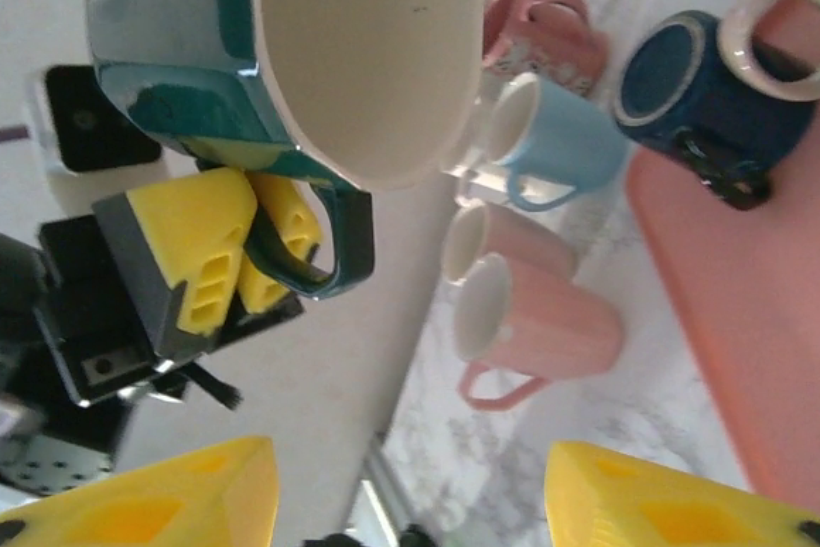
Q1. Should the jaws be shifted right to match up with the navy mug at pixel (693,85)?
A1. yes

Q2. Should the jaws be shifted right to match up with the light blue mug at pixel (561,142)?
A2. yes

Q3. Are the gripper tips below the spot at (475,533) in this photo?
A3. no

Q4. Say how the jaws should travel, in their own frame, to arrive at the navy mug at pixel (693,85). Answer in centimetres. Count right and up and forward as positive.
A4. [15.8, 2.6, 25.5]

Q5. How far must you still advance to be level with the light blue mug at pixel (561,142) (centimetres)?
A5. 38.7

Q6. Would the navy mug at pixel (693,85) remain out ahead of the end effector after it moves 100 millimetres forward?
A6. yes

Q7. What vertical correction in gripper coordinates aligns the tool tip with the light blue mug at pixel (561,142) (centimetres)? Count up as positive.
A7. -3.8

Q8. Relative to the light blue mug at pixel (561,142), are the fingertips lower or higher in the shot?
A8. lower

